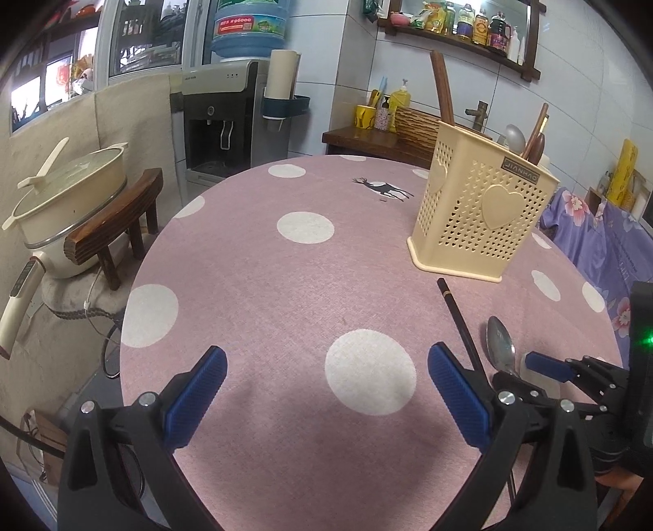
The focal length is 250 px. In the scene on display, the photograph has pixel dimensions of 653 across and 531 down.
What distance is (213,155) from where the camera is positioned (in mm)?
782

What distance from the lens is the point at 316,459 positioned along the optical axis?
0.398 ft

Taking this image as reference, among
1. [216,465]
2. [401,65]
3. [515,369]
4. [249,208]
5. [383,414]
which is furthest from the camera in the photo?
[401,65]

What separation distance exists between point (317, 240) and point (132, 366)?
227 mm

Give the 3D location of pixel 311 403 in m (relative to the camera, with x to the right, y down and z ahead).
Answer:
(-0.011, 0.085, 0.149)

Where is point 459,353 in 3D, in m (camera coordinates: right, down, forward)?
(0.116, 0.069, 0.189)

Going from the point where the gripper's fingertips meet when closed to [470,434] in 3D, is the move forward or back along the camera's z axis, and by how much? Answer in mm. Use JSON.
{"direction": "back", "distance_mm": 69}

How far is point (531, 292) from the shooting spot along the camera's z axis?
26.7 centimetres

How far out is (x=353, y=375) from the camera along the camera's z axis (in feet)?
0.552

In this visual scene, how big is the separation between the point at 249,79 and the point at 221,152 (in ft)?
0.968

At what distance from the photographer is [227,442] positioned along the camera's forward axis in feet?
0.394

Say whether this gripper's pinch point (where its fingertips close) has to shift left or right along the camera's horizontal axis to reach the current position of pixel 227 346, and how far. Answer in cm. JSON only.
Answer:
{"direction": "left", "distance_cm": 7.4}

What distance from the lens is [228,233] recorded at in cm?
27.2

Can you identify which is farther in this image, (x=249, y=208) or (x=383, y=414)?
(x=249, y=208)

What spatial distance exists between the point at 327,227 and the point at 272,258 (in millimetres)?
88

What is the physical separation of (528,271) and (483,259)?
0.494 feet

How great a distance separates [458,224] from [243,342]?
22.6 centimetres

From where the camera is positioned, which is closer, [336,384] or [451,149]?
[336,384]

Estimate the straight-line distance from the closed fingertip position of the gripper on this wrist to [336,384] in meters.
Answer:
0.052

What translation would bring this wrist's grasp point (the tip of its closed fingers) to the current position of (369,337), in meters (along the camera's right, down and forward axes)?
(0.034, 0.015, 0.064)

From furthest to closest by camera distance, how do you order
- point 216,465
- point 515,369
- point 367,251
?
point 367,251 > point 515,369 > point 216,465

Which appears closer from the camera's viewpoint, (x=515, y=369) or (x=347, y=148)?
(x=515, y=369)

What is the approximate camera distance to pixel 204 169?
2.682 feet

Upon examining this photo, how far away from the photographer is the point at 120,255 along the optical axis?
330 millimetres

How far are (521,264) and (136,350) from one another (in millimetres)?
501

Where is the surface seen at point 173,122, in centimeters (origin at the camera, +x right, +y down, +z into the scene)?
(-57.4, -56.5, 67.1)

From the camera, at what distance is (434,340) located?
198mm
